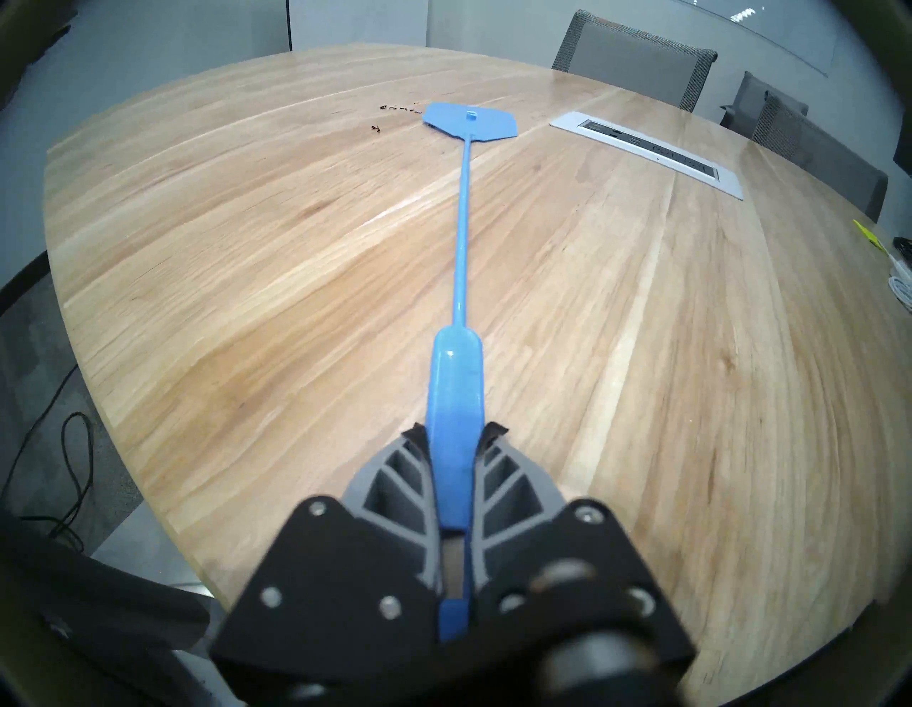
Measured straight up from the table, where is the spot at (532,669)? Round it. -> approx. 6 centimetres
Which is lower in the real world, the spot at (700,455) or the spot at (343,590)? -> the spot at (700,455)
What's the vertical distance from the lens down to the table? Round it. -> approx. 12 centimetres
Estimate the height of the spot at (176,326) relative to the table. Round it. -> approx. 0 centimetres
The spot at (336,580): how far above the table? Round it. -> approx. 4 centimetres
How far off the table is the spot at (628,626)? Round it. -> approx. 6 centimetres
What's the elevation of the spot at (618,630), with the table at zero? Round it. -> approx. 6 centimetres
